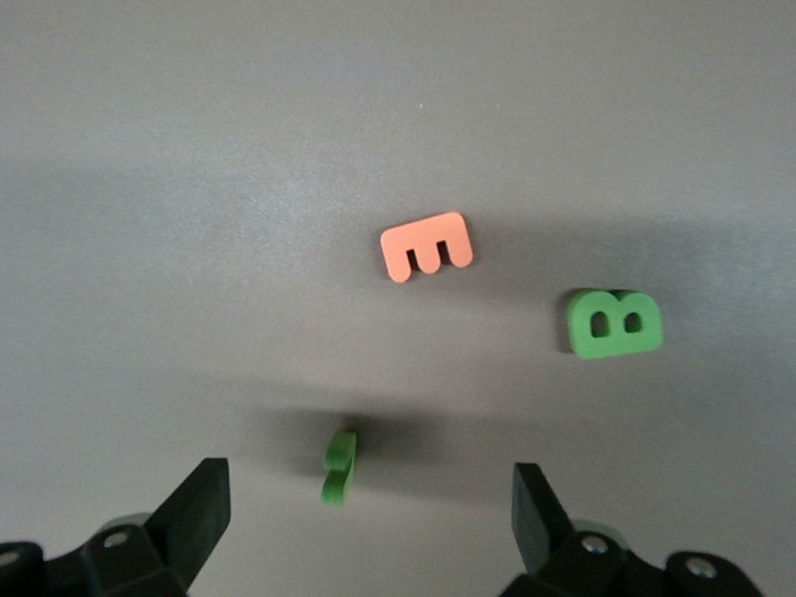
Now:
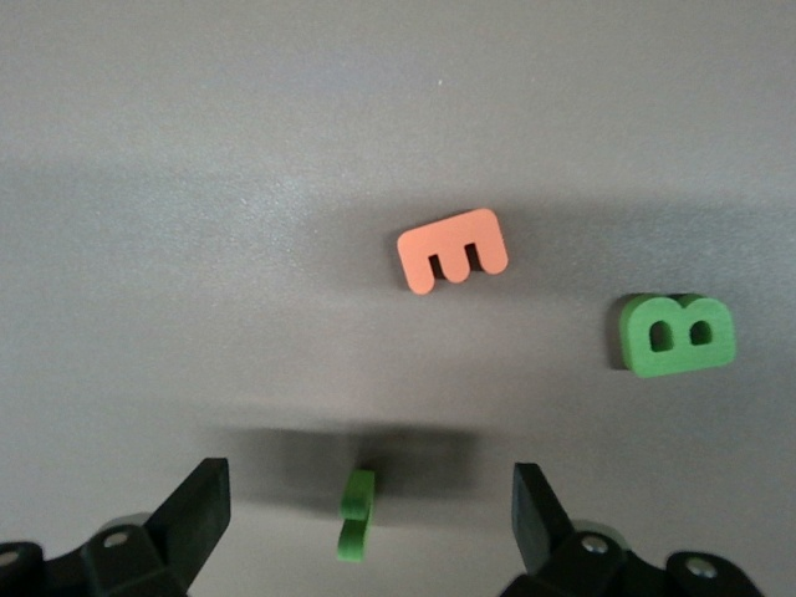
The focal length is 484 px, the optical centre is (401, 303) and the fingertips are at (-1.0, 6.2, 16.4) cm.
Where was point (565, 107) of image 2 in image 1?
[525, 129]
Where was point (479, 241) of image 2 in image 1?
[449, 240]
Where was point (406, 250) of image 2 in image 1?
[387, 245]
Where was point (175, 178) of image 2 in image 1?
[196, 178]
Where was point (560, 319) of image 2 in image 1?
[517, 307]
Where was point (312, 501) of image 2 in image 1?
[300, 459]
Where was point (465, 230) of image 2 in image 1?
[438, 230]
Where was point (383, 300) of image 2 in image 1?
[368, 287]
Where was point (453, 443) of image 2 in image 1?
[424, 412]
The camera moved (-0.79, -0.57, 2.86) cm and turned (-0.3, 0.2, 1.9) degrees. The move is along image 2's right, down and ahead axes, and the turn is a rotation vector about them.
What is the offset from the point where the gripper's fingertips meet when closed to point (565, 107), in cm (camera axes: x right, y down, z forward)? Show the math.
In image 1: (525, 129)
Lens distortion: small
Corrected for the turn = (525, 129) rotated by (0.3, -0.2, -1.9) degrees = (518, 122)
Parallax in x = 518 - 565 = -47 px
Pixels from centre = 518 - 401 = 117 px
Depth = (focal length · move right - pixels from centre · move ahead) / parallax = (484 · (-0.79) - 117 · 2.86) / (-47) = (-382.36 - 334.62) / (-47) = -716.98 / (-47) = 15.3 cm
Right of the camera = (x - centre x) · depth / focal length = (565 - 401) · 15.3 / 484 = 5.2 cm
Down from the camera = (y - centre y) · depth / focal length = (107 - 303) · 15.3 / 484 = -6.2 cm
From the fingertips = (right, down, depth) - fingertips = (5.2, -6.2, 15.3) - (-1.0, 6.2, 16.4) = (6.2, -12.4, -1.1) cm
Between the fingers? no
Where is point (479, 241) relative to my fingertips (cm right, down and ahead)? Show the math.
In image 1: (449, 240)
Lens distortion: small
Corrected for the turn = (449, 240) rotated by (0.3, -0.2, -1.9) degrees = (445, 236)
Parallax in x = 445 - 479 = -34 px
Pixels from centre = 445 - 401 = 44 px
Depth = (focal length · move right - pixels from centre · move ahead) / parallax = (484 · (-0.79) - 44 · 2.86) / (-34) = (-382.36 - 125.84) / (-34) = -508.2 / (-34) = 14.9 cm
Right of the camera = (x - centre x) · depth / focal length = (479 - 401) · 14.9 / 484 = 2.4 cm
Down from the camera = (y - centre y) · depth / focal length = (241 - 303) · 14.9 / 484 = -1.9 cm
From the fingertips = (right, down, depth) - fingertips = (2.4, -1.9, 14.9) - (-1.0, 6.2, 16.4) = (3.4, -8.1, -1.5) cm
Between the fingers? no
